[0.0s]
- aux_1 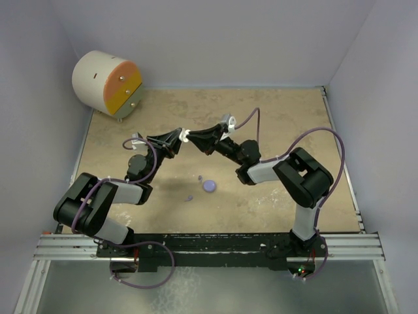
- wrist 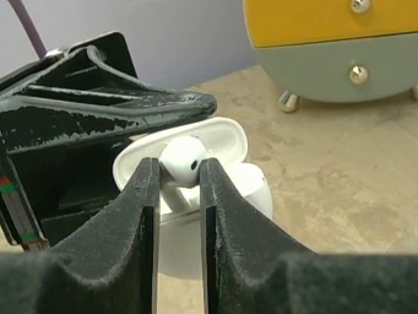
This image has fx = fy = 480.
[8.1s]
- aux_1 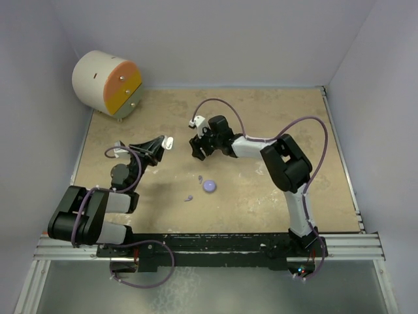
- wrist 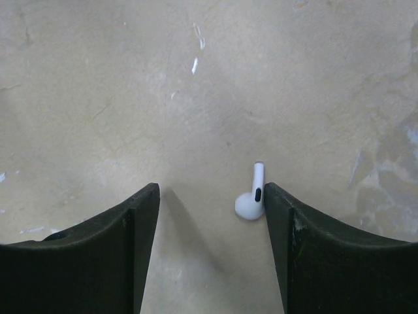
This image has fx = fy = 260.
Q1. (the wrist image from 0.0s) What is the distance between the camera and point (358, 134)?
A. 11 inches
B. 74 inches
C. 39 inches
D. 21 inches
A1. D.

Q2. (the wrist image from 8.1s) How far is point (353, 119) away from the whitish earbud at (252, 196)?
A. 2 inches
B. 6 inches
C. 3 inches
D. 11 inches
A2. C.

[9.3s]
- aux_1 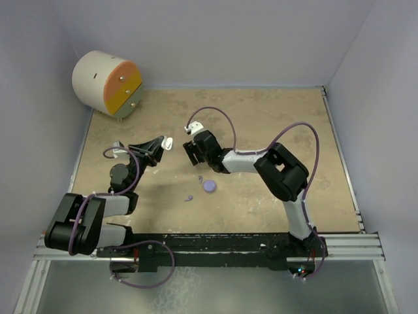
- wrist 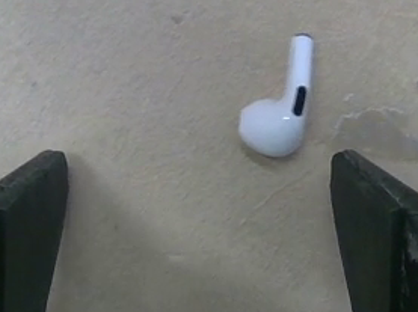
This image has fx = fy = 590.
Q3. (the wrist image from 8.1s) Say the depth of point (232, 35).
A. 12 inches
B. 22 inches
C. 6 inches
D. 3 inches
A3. C.

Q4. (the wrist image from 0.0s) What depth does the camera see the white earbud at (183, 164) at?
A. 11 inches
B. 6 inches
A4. B.

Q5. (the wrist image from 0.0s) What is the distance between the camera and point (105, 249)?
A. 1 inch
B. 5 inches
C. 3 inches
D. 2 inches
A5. C.

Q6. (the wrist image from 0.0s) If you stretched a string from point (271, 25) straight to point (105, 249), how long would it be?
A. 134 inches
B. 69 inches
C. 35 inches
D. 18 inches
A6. D.

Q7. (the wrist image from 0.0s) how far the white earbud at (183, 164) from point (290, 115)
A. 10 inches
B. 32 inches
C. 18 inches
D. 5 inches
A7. C.

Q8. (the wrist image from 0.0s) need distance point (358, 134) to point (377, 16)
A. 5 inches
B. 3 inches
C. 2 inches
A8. A.

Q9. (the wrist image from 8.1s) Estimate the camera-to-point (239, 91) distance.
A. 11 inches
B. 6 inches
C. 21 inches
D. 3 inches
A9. B.

